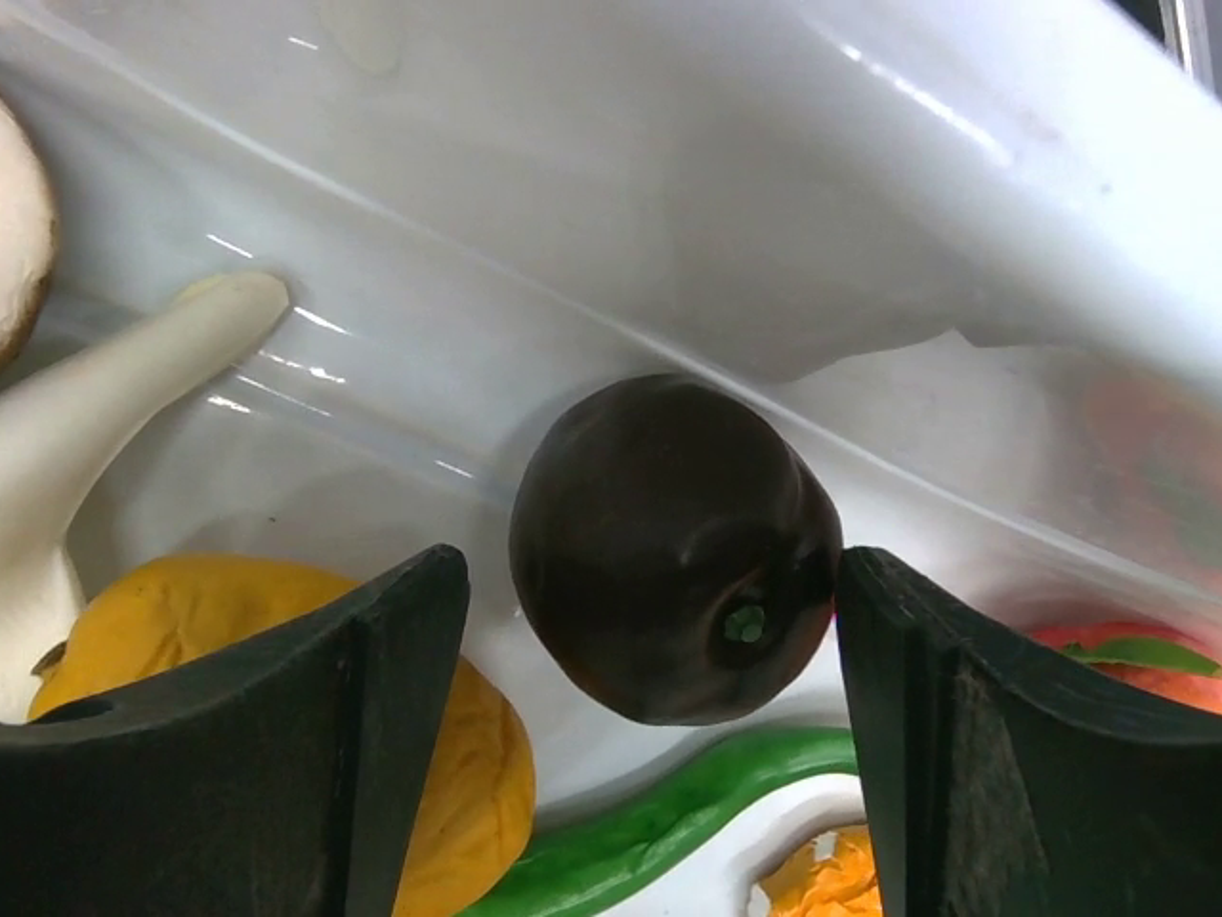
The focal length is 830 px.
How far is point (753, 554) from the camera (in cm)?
12.9
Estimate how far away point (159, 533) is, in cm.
16.1
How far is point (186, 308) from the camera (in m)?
0.145
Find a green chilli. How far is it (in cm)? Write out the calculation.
Position in the image: (594, 860)
Opposite edges: (640, 795), (675, 863)
Size in the image = √((675 − 640)² + (863 − 795)²) = 76 px
Actual size ≈ 1.8 cm
Distance = focal length × actual size / size in the image = 830 × 1.8 / 76 = 19.7 cm
